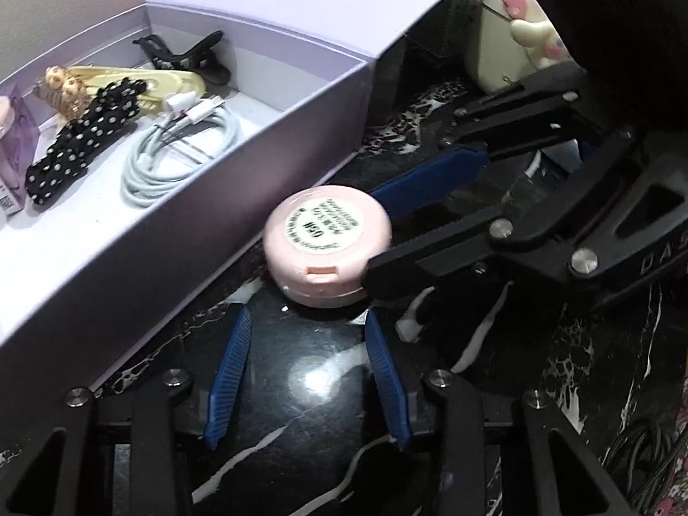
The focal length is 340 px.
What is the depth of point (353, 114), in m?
0.15
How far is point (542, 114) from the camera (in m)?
0.11
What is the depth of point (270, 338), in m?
0.12
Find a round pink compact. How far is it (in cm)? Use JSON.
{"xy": [322, 236], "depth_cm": 11.9}
